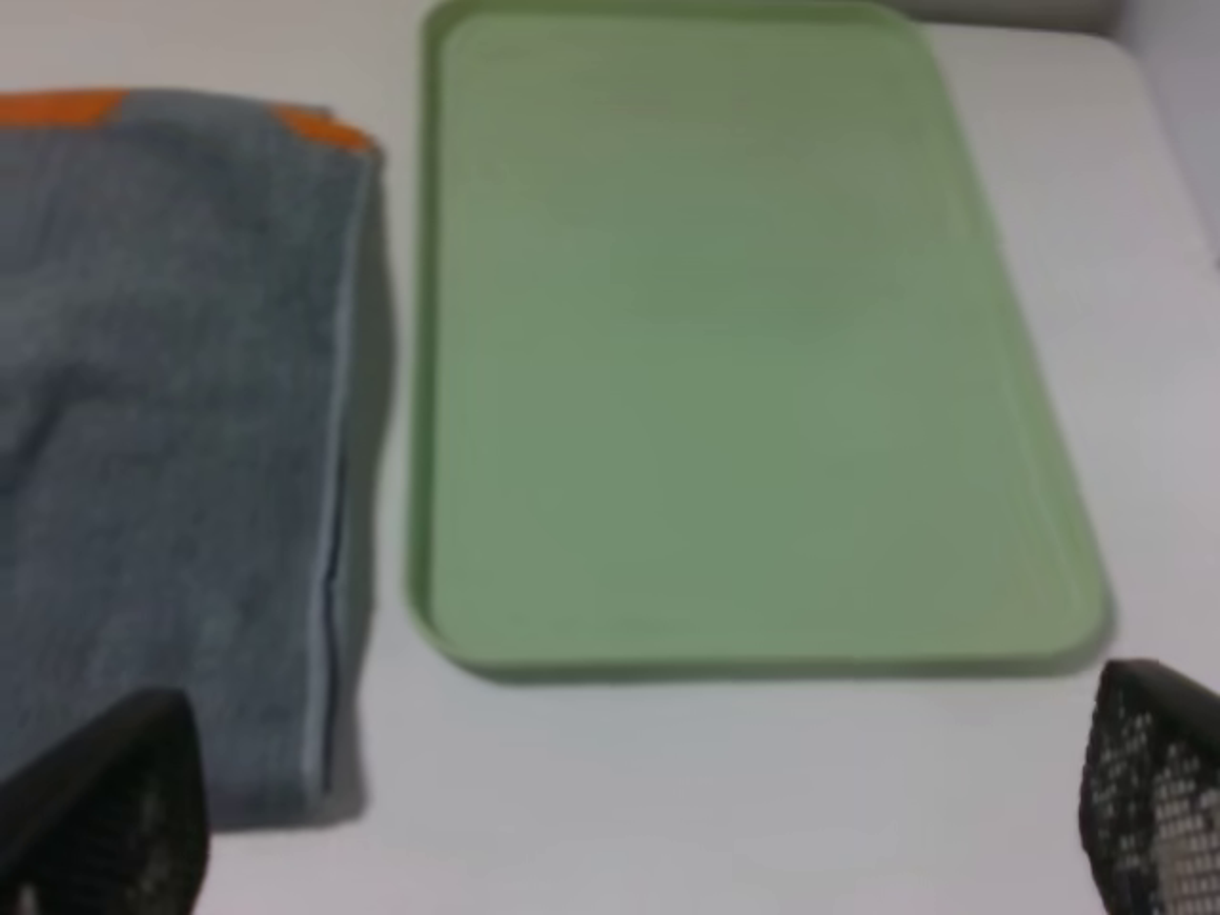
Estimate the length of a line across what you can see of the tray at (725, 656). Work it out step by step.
Physical span ≈ 26.8 cm
Edges: (422, 339), (1030, 339)
Apparent span = 1030 − 422 = 608 px
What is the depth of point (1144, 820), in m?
0.113
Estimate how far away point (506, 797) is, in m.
0.396
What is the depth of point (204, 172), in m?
0.495
